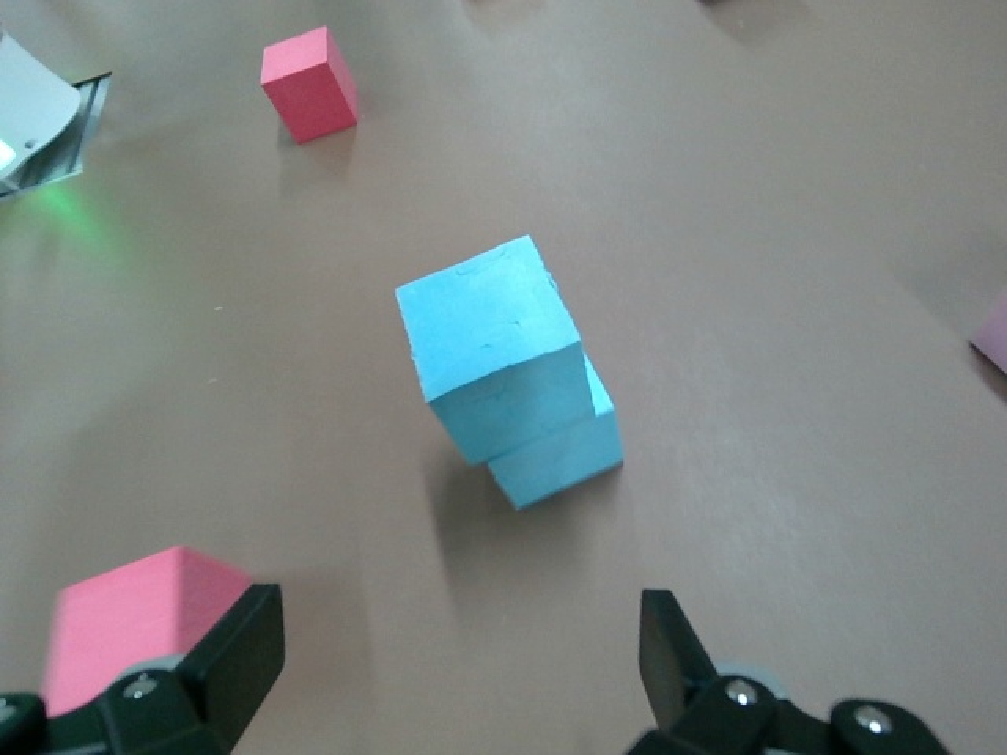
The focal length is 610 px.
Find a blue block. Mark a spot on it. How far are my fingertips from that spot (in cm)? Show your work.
Where the fingertips would meet: pixel (467, 601), depth ≈ 16.4 cm
Blue block: pixel (494, 338), depth ≈ 22.5 cm
Ahead = object depth - fingertip depth = 22.5 - 16.4 = 6.1 cm
Right of the fingertips ≈ 0.6 cm
Down from the fingertips ≈ -7.5 cm
Straight-line distance = √(ahead² + right² + down²) = √(6.1² + 0.6² + (-7.5)²) = 9.7 cm
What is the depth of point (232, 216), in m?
0.503
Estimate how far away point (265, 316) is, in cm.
43.2
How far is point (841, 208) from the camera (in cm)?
36.3
